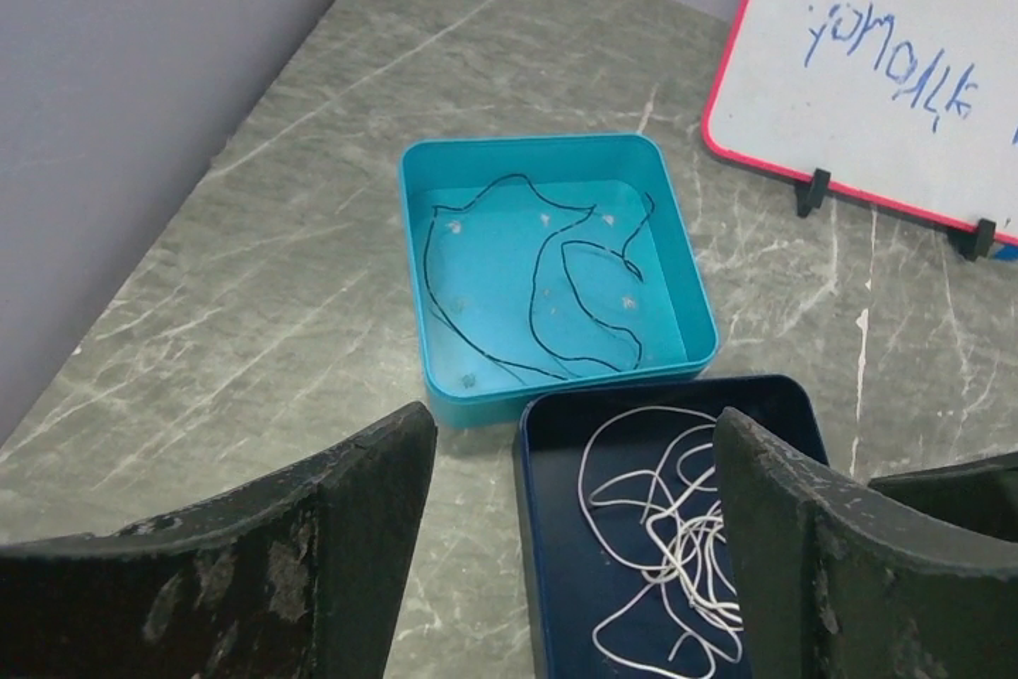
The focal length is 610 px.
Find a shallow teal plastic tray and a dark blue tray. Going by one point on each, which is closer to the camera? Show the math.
Shallow teal plastic tray: pixel (547, 205), depth ≈ 47.0 cm
Dark blue tray: pixel (580, 586), depth ≈ 36.7 cm
Depths: 36.7 < 47.0
Answer: dark blue tray
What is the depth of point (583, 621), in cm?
36.0
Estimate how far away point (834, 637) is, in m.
0.074
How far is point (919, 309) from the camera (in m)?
0.512
